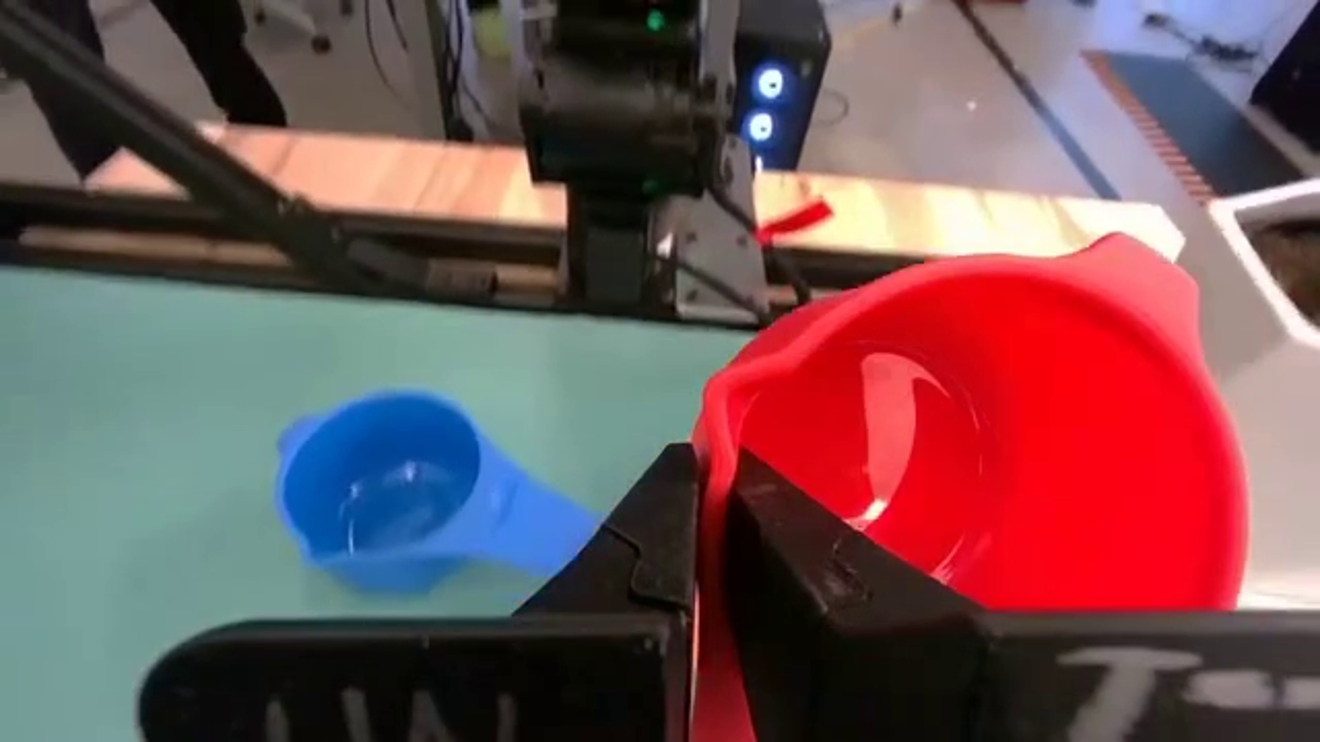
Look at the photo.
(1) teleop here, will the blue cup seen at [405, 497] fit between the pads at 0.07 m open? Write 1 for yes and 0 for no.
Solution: 0
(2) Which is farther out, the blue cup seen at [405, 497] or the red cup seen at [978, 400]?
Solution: blue cup
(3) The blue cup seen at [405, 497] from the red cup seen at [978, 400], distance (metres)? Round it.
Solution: 0.24
